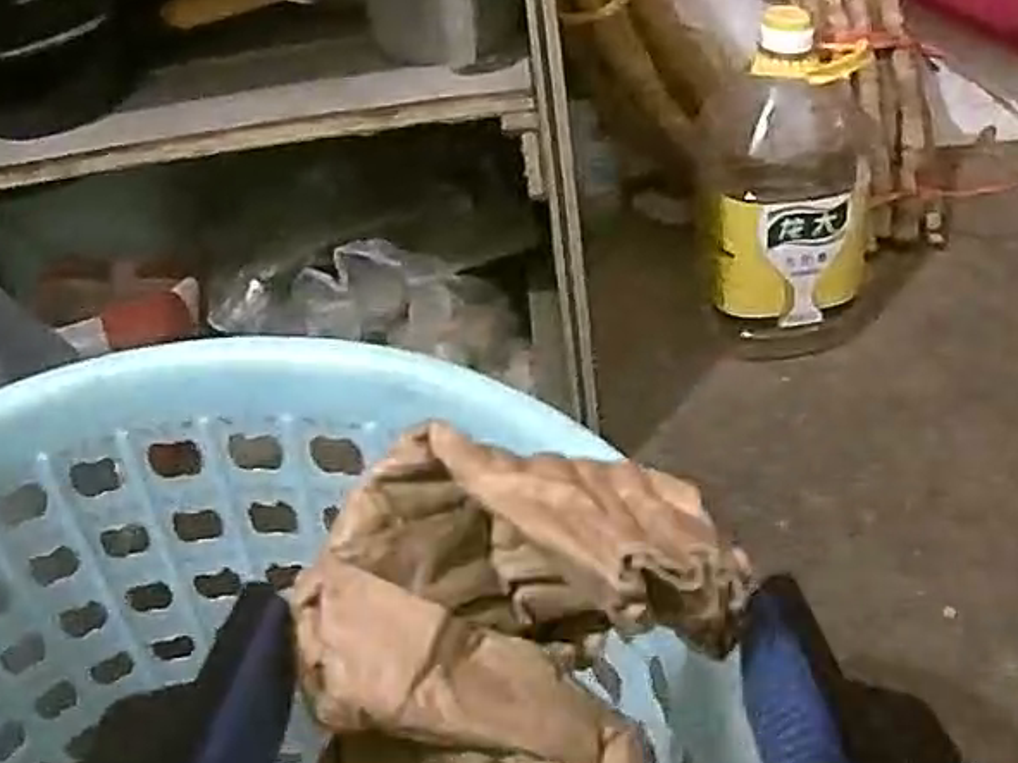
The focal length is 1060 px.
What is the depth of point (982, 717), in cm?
69.6
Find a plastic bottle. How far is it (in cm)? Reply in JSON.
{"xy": [789, 157], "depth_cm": 94.4}
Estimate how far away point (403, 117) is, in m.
0.76
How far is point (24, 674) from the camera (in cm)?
28.7
